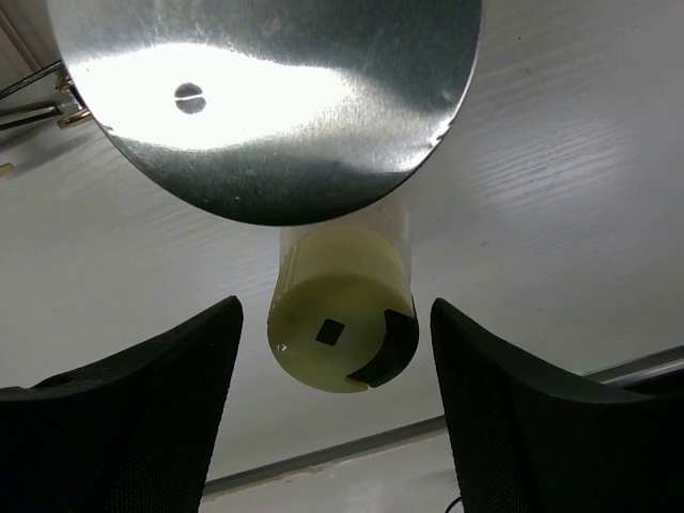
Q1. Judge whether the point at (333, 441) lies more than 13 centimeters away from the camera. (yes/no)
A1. Yes.

